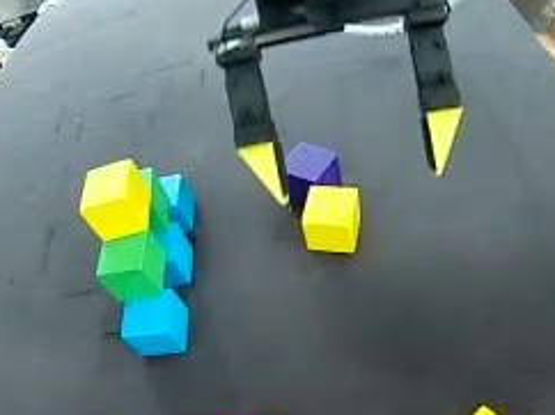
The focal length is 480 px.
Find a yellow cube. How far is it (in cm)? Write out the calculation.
Pixel: (331, 207)
Edge pixels: (330, 186), (330, 251)
Apparent size = 251 - 186 = 65 px
Real size: about 4.0 cm
Depth = focal length * real size / apparent size = 480 * 4.0 / 65 = 29.5 cm
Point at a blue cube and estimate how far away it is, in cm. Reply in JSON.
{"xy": [154, 322], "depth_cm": 26.6}
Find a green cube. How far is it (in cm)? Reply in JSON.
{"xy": [134, 262], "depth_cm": 25.2}
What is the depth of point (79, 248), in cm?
34.6
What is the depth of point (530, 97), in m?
0.368
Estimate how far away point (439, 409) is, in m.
0.246
